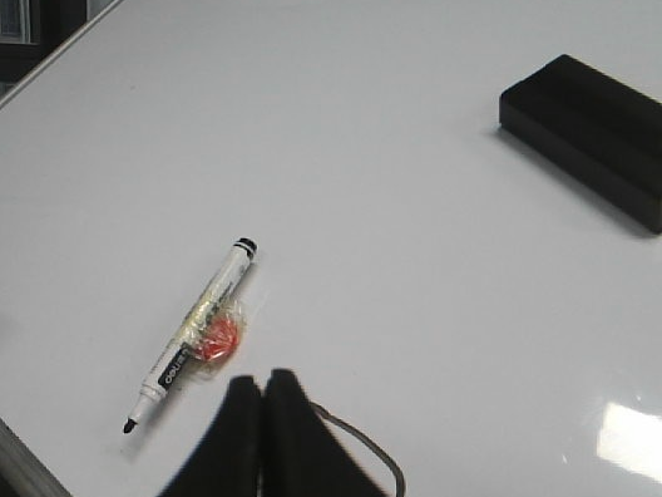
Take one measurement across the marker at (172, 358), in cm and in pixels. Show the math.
Physical span ≈ 13.8 cm
Opposite edges: (125, 432), (250, 240)
Span in pixels = √((250 − 125)² + (432 − 240)²) = 229 px
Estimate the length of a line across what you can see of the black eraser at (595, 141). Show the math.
Physical span ≈ 5.7 cm
Opposite edges: (573, 175), (632, 89)
Span in pixels = √((632 − 573)² + (175 − 89)²) = 104 px
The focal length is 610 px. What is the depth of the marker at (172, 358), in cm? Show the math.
Depth = focal length × physical span / span in pixels = 610 × 13.8 / 229 = 36.8 cm
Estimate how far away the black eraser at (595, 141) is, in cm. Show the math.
Depth = focal length × physical span / span in pixels = 610 × 5.7 / 104 = 33.4 cm
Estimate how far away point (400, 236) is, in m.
0.379
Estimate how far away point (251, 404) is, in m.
0.098
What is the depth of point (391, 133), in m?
0.439
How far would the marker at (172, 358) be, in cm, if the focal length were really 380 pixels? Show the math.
Depth = focal length × physical span / span in pixels = 380 × 13.8 / 229 = 22.9 cm
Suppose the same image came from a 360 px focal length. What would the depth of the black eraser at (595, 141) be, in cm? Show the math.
Depth = focal length × physical span / span in pixels = 360 × 5.7 / 104 = 19.7 cm
